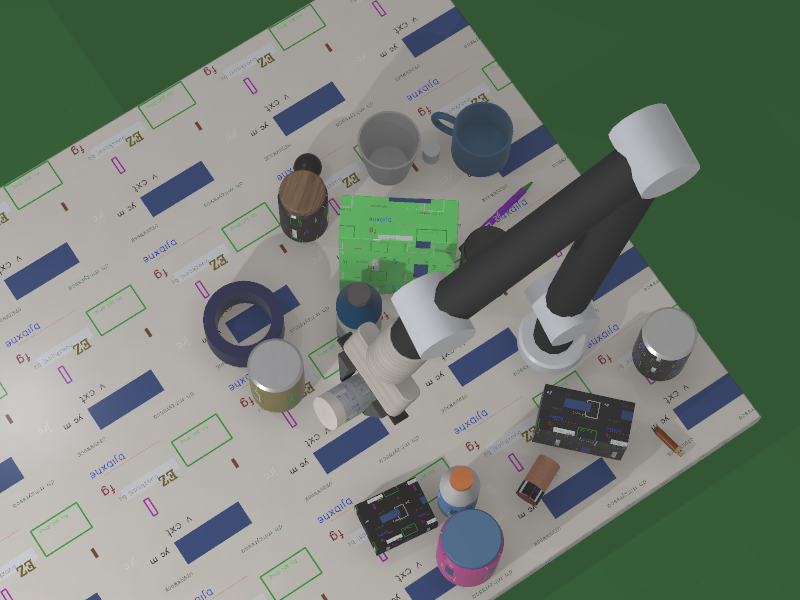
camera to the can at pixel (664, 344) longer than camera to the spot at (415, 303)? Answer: Yes
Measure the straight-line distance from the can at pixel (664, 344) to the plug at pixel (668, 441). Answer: ~0.5ft
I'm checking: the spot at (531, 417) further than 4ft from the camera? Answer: Yes
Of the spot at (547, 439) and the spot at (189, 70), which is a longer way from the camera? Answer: The spot at (189, 70)
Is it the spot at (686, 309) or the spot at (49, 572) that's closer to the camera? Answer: The spot at (49, 572)
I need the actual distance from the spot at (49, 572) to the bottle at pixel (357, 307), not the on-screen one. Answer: ~1.8ft
